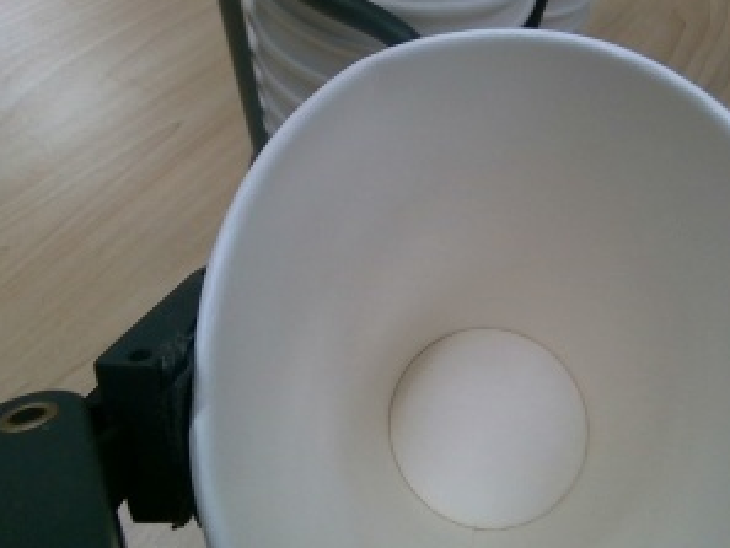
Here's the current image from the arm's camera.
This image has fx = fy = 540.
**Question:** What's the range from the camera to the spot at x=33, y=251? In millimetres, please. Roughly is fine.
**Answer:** Looks like 231mm.

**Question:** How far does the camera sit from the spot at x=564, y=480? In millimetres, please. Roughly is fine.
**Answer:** 124mm from the camera.

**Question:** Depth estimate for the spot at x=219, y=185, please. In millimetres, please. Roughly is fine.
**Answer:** Depth: 253mm.

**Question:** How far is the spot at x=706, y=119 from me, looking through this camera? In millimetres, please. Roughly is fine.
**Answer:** Somewhere near 71mm.

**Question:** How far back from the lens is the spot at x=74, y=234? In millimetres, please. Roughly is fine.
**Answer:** It's 236mm away.

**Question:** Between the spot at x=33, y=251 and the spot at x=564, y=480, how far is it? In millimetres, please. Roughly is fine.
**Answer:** About 219mm, straight-line.

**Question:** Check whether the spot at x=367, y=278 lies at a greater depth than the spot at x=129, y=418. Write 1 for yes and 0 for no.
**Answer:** 1

